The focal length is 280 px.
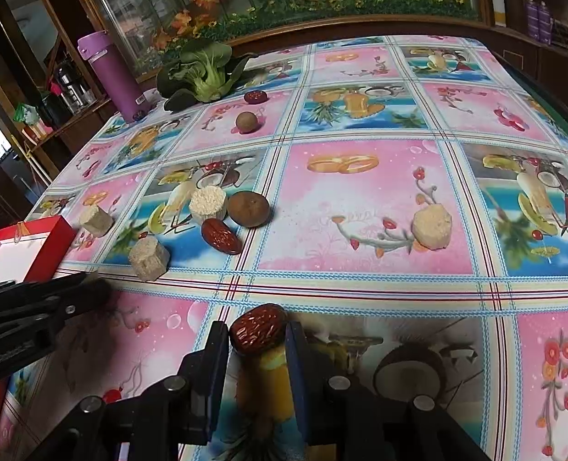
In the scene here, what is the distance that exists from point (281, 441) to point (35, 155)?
2.328 m

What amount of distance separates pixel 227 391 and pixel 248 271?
0.068 m

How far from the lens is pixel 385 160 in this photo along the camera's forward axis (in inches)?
7.65

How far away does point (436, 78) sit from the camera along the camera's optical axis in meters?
0.288

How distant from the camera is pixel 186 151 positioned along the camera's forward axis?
0.287m

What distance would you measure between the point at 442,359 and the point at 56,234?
0.328m

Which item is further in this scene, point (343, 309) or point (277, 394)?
point (343, 309)

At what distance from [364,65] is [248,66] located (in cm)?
21.9

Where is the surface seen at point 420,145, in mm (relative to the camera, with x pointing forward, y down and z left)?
(197, -68, -107)

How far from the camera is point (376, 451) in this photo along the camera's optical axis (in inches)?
1.88

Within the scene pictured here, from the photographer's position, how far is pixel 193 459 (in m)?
0.090

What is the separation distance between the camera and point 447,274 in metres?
0.126

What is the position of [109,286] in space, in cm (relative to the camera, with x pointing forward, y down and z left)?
(17.8, 4.0, 12.8)

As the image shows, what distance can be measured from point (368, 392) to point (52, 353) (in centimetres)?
21.8

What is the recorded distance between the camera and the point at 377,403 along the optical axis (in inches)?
2.56

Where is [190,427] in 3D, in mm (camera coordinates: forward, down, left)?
(59, 53, 24)

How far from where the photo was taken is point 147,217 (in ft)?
0.731

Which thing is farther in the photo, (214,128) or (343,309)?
(214,128)

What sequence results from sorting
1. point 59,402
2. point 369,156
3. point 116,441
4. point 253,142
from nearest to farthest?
point 116,441
point 59,402
point 369,156
point 253,142

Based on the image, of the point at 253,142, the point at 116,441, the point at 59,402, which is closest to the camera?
the point at 116,441

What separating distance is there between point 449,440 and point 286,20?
1352mm

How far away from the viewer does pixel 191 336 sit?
0.449ft

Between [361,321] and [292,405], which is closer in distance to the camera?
[292,405]
